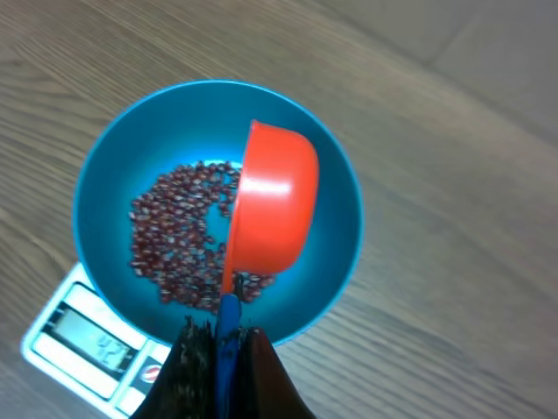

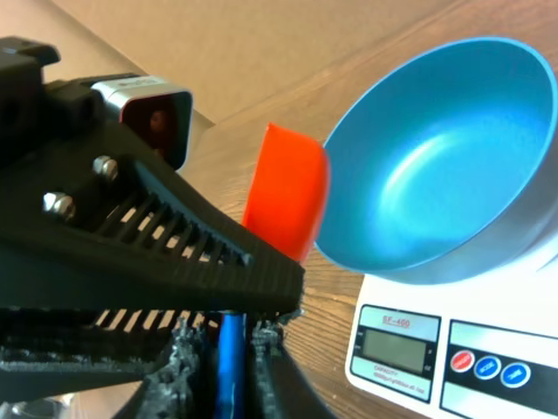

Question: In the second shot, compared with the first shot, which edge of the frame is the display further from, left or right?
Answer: Left.

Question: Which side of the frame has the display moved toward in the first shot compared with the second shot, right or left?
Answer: Left.

